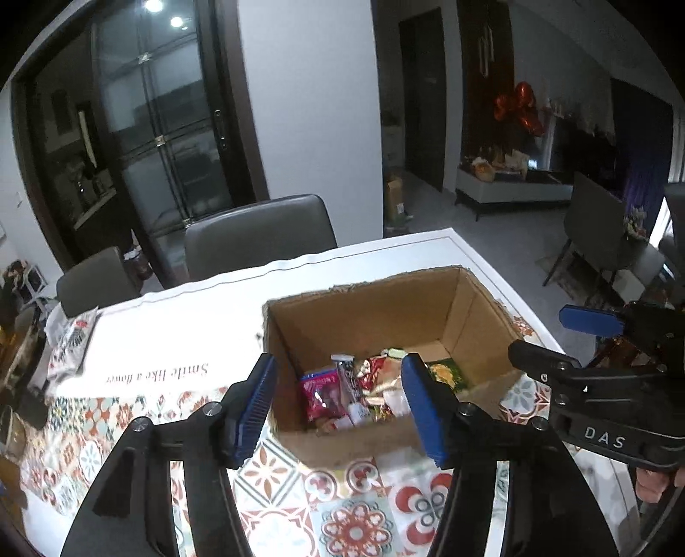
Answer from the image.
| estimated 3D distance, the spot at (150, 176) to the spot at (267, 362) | 149 cm |
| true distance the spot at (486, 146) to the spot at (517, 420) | 257 cm |
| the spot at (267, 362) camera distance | 12 cm |
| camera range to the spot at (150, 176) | 104 cm |
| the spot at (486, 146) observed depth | 195 cm |
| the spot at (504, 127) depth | 178 cm |
